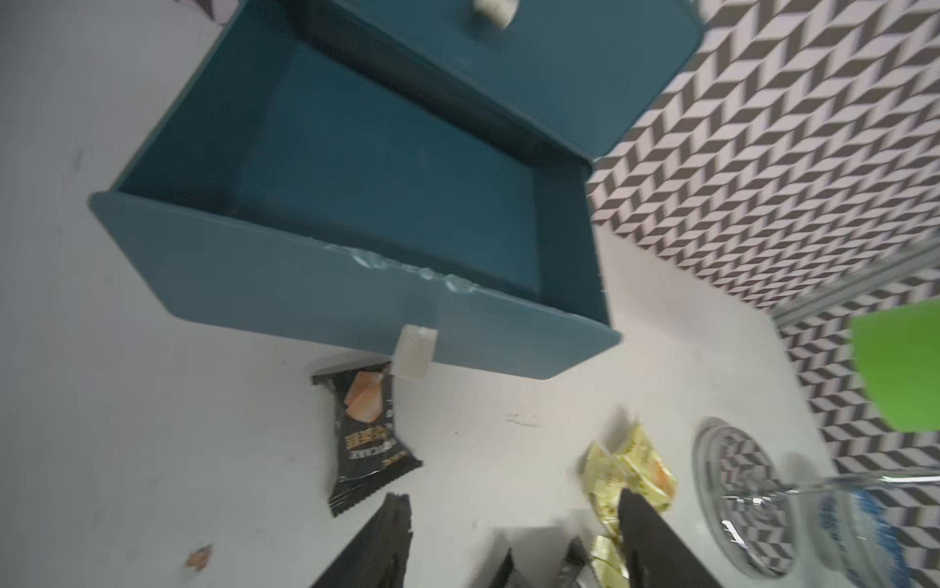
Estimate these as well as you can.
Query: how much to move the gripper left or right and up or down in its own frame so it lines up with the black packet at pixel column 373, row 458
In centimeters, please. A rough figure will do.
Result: 7 cm left, 9 cm down
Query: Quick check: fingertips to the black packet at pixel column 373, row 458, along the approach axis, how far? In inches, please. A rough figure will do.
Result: around 3 in
